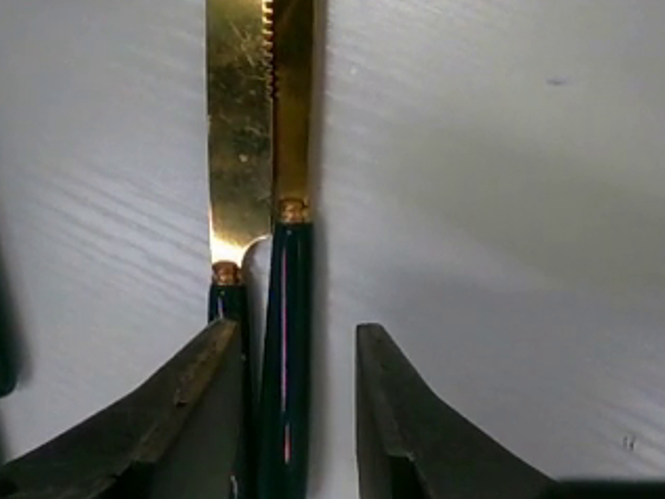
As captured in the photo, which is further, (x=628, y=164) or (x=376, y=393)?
(x=628, y=164)

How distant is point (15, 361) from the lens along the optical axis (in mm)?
227

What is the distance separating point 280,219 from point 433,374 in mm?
52

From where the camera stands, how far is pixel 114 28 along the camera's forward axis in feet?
0.628

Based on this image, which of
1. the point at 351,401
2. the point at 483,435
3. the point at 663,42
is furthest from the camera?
the point at 351,401

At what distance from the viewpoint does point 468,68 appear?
0.175 meters

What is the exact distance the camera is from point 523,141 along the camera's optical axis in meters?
0.177

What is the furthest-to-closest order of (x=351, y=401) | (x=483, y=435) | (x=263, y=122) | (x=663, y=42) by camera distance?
(x=351, y=401)
(x=263, y=122)
(x=663, y=42)
(x=483, y=435)

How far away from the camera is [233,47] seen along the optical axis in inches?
7.22

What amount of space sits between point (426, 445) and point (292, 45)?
0.114 metres

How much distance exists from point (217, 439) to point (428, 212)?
8.6 centimetres

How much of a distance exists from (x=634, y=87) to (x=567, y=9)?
0.021m

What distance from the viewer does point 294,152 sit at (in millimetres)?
187

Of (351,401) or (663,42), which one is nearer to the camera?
(663,42)

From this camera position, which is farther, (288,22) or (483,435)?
(288,22)

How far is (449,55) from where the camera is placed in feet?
0.575

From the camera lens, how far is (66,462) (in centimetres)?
8.4

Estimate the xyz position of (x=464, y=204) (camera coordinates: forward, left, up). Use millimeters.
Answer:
(184, -29, 10)

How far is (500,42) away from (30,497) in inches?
5.31

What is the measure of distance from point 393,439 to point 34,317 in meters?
0.156

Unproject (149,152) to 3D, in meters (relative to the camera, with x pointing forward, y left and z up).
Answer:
(0.199, 0.044, 0.024)

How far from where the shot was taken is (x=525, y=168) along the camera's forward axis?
7.04 inches

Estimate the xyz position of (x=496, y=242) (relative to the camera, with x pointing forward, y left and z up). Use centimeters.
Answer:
(18.5, -3.7, 0.2)
